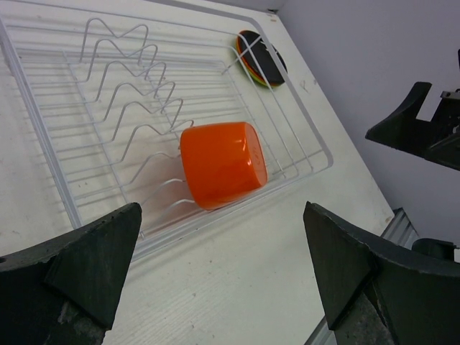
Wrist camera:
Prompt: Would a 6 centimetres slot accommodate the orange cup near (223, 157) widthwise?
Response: Nope.

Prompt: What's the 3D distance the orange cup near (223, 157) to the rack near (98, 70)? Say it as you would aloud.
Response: Twenty-five centimetres.

